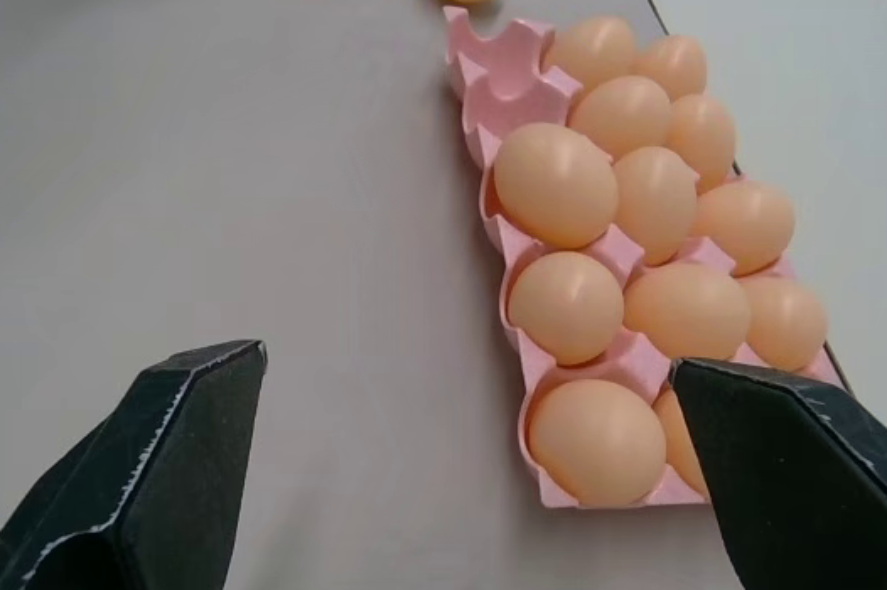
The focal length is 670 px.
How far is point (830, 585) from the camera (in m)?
0.068
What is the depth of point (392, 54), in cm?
31.1
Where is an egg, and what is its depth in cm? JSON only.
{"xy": [596, 437], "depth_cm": 19.9}
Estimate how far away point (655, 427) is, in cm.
20.6
